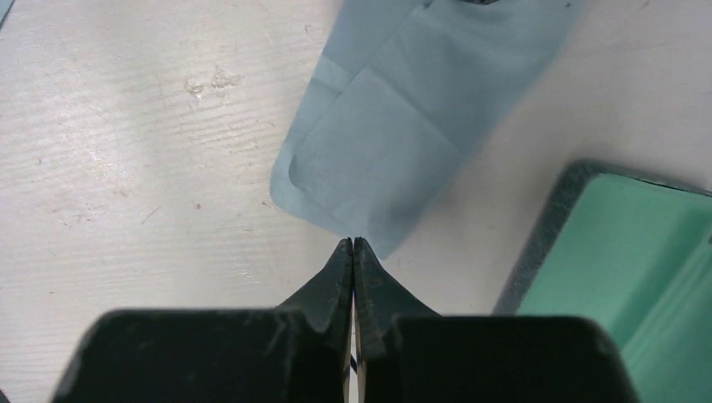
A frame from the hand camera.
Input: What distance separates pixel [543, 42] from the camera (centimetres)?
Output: 14.1 centimetres
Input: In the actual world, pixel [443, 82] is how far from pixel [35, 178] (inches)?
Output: 7.7 inches
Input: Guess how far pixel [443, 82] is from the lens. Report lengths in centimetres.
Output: 14.9 centimetres
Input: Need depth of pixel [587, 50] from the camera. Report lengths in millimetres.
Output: 142 millimetres
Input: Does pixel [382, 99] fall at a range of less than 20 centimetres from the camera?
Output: yes
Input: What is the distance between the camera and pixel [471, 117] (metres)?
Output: 0.154 metres
